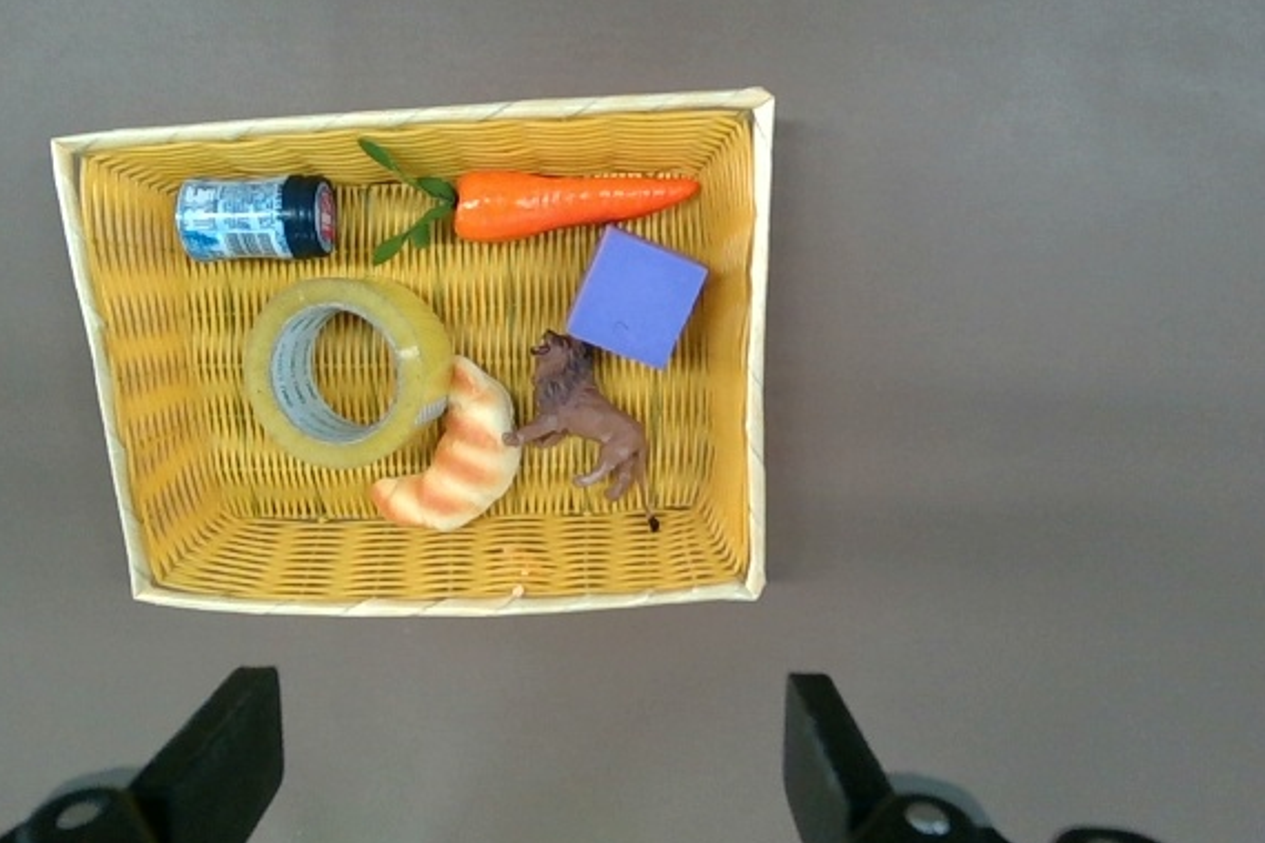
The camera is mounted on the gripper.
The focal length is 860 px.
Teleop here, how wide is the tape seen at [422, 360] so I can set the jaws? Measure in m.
0.119 m.
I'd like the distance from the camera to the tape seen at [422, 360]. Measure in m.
0.487 m.
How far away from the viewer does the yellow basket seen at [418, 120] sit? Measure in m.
0.455 m.
